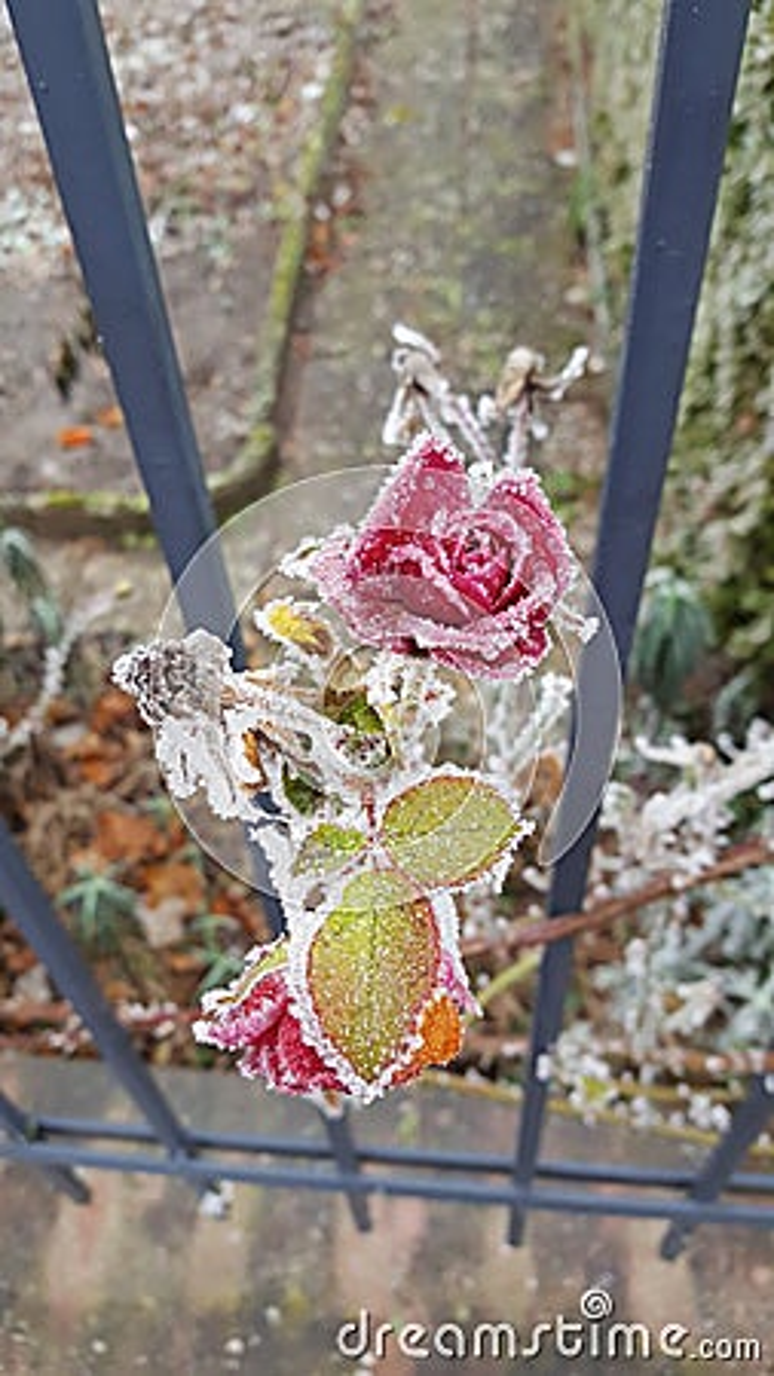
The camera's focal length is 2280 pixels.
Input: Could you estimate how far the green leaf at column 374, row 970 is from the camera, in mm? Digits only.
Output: 536
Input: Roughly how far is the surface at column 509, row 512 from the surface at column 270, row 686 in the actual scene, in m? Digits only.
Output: 0.08
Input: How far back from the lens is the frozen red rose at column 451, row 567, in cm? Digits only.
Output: 49
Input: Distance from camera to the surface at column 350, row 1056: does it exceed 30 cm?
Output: yes
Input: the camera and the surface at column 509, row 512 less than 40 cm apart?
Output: no
